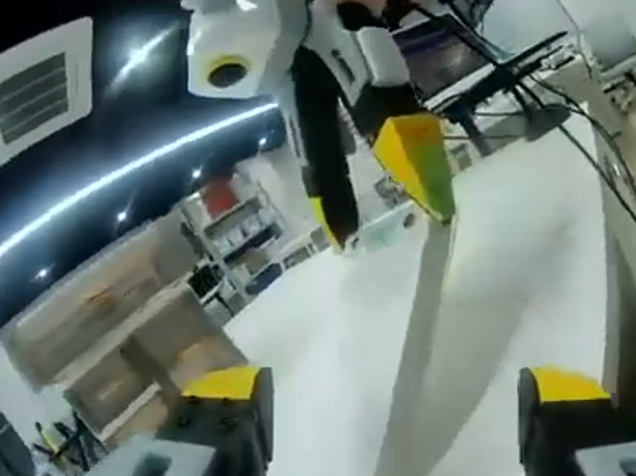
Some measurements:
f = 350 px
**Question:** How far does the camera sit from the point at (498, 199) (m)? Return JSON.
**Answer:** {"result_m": 0.36}

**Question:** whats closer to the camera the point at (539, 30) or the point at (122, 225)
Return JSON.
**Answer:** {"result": "point at (539, 30)"}

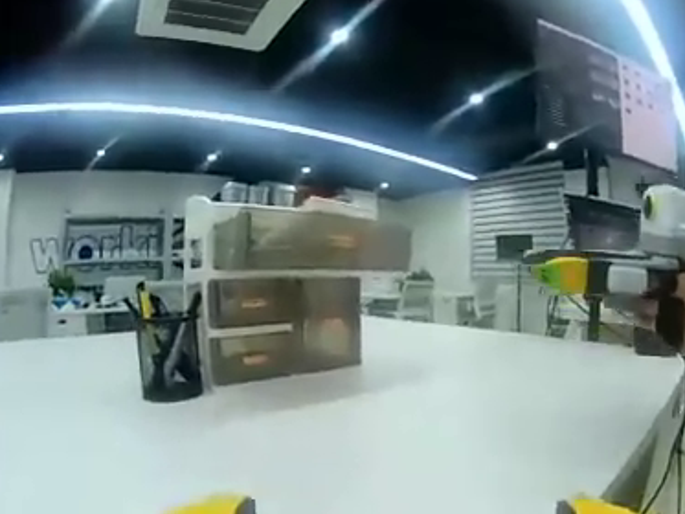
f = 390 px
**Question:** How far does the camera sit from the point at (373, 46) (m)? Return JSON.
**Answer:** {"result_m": 2.90}

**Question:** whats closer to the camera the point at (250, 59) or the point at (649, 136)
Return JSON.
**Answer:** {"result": "point at (649, 136)"}

